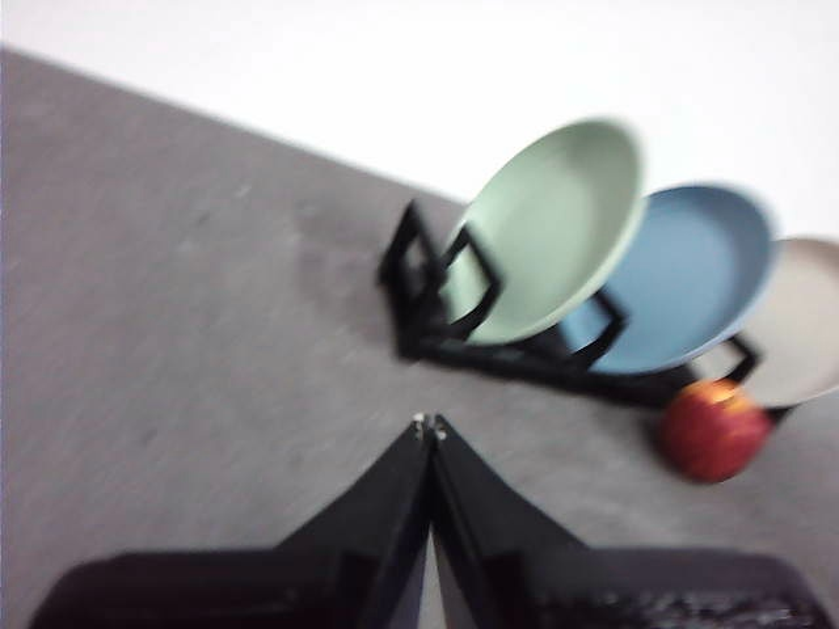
Input: Would you be wrong to say the apple is in neither the centre nor the right of the picture?
Output: yes
Input: If x were measured leftward from the right edge, which of the blue plate seen at (691, 274) and the image centre would have the higher x, the centre or the object?
Output: the centre
